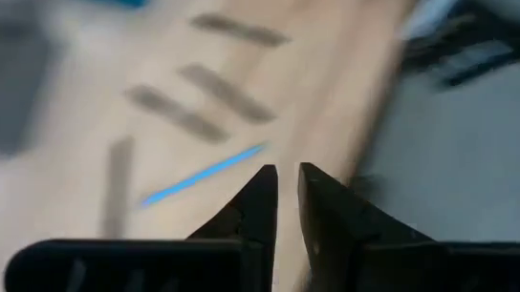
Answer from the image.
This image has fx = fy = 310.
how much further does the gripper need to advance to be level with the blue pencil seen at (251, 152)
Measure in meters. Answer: 0.295 meters
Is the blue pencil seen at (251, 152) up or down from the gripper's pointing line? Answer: down
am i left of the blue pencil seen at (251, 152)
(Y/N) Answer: N
